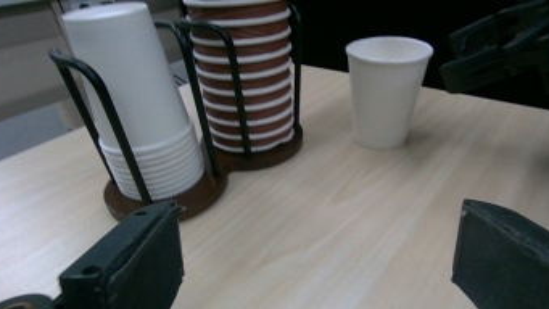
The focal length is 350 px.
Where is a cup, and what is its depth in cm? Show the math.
Location: (380, 115)
Edges: (389, 36), (389, 148)
Size in the image = 148 - 36 = 112 px
Real size ≈ 10.8 cm
Depth = focal length * real size / size in the image = 350 * 10.8 / 112 = 33.8 cm
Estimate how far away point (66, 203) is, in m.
0.309
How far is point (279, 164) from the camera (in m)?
0.338
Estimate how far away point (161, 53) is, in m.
0.247
